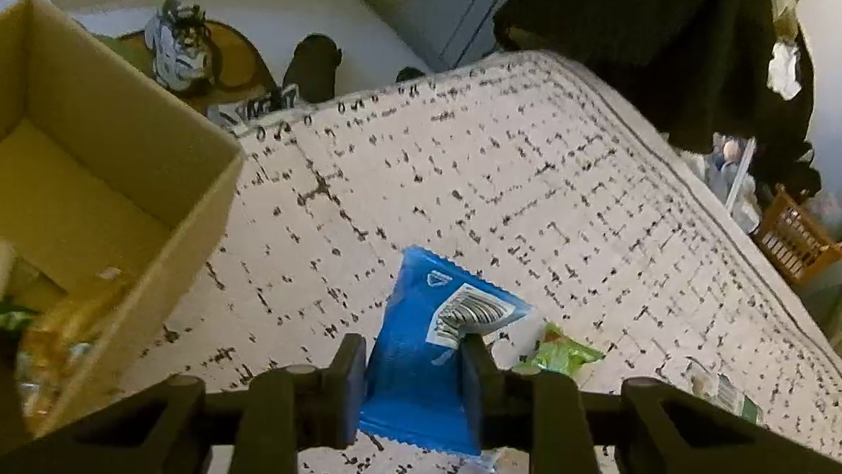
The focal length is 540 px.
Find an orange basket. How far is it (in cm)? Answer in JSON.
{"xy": [795, 236], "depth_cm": 57.1}
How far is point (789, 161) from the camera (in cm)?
65.7
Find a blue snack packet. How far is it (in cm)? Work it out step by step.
Position in the image: (421, 315)
Edge pixels: (413, 444), (471, 273)
Size in pixels = sqrt((471 - 413)^2 + (444 - 273)^2) = 181 px
Real size: about 4.8 cm
Depth = focal length * real size / size in pixels = 540 * 4.8 / 181 = 14.3 cm
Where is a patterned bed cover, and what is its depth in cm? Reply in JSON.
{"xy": [492, 185], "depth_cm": 42.5}
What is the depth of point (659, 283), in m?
0.433
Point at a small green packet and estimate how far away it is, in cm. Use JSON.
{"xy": [561, 356], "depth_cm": 31.4}
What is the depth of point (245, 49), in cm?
109.8
